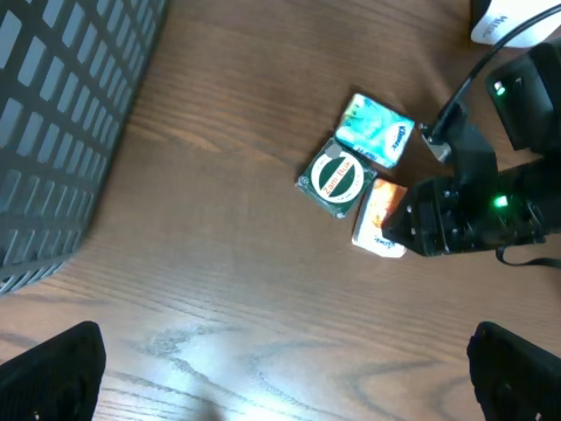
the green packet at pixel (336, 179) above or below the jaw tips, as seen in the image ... above
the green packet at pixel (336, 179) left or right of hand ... right
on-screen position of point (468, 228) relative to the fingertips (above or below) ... above
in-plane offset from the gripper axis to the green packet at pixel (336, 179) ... 5.5cm to the right; 7.4cm down
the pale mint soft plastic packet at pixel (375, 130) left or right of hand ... right
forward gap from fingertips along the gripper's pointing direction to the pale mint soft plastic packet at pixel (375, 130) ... 32.7cm
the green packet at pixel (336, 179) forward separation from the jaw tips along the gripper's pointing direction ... 30.4cm
